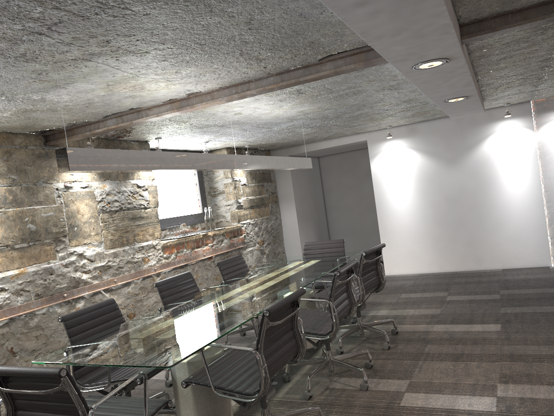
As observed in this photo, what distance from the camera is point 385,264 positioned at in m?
7.14

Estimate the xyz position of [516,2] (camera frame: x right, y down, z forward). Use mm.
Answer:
(1175, -1002, 2349)

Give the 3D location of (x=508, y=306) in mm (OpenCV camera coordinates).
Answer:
(2278, 965, 4714)

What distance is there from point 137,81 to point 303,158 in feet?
7.77

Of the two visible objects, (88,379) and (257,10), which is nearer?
(257,10)

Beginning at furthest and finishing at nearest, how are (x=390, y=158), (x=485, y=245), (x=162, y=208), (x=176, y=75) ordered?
(x=390, y=158) > (x=485, y=245) > (x=162, y=208) > (x=176, y=75)

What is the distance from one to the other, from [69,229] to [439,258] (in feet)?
16.2

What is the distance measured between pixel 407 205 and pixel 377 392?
4142 mm

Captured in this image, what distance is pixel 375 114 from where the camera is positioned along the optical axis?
540 centimetres

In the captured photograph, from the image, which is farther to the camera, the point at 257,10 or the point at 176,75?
the point at 176,75

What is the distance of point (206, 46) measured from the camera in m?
2.35

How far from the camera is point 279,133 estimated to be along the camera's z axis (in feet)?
19.4

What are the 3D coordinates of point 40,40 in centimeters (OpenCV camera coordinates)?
(-98, -69, 199)

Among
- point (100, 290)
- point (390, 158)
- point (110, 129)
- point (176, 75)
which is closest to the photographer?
point (176, 75)

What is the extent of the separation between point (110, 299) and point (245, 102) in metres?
1.79

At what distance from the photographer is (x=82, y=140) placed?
4297 mm

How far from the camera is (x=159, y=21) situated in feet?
6.43

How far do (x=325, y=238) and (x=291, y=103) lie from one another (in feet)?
16.3

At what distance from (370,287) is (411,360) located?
72 centimetres

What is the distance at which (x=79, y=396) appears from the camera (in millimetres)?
1893

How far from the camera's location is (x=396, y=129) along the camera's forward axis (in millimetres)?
6919

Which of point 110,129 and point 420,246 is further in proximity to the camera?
point 420,246

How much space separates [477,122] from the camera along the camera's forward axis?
6450mm
